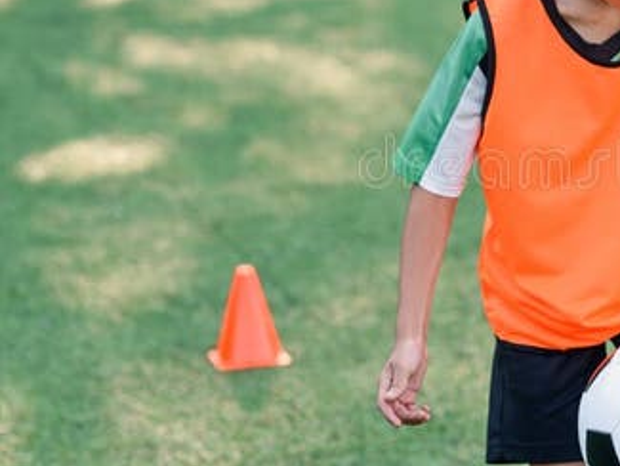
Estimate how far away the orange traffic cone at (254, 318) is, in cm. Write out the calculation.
Edges: (248, 264), (248, 371)
True span ≈ 25.6 cm
Span in pixels = 371 − 264 = 107 px
Focal length ≈ 4300 px
Distance = focal length × true span / span in pixels = 4300 × 25.6 / 107 = 1028.8 cm
